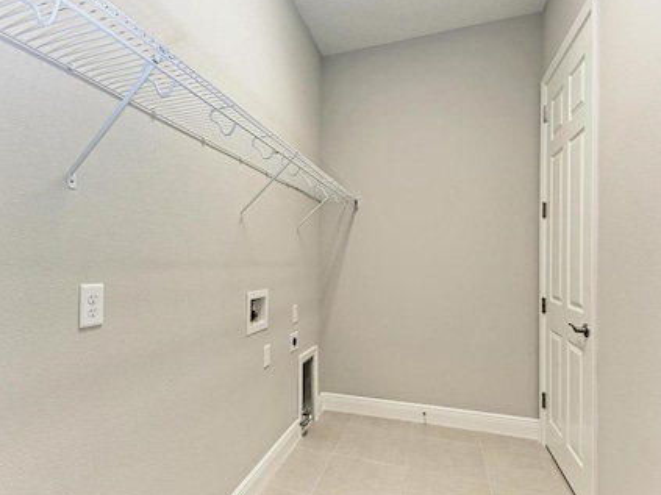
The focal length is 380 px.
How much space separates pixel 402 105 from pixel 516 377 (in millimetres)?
2120

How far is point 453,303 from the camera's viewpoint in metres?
2.82

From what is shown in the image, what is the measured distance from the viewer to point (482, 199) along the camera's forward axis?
9.19 ft

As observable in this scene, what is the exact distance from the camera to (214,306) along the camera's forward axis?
1.54m

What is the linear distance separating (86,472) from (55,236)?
0.63 metres

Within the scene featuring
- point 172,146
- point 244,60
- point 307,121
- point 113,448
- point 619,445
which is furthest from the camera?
point 307,121

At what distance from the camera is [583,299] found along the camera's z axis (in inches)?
75.8

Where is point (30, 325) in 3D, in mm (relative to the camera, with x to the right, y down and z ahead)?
(-688, 179, 802)

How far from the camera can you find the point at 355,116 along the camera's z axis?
305cm

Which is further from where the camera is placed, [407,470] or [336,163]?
[336,163]

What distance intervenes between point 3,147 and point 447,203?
8.54 ft

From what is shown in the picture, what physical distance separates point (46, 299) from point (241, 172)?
1064 mm

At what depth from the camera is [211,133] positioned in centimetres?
152

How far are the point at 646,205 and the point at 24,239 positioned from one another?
74.3 inches

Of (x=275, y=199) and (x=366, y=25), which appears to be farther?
(x=366, y=25)

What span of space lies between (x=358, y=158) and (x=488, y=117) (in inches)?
37.1

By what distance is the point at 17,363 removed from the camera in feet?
2.54

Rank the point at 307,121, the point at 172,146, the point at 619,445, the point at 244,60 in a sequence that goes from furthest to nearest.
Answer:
the point at 307,121, the point at 244,60, the point at 619,445, the point at 172,146

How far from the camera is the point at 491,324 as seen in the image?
9.03 feet

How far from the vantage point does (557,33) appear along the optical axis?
7.95 ft

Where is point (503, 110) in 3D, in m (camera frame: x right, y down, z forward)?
(1.19, -0.95, 2.79)

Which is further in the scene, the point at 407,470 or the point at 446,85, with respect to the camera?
the point at 446,85

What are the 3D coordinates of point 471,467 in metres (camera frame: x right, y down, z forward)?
(0.80, 1.29, 2.24)
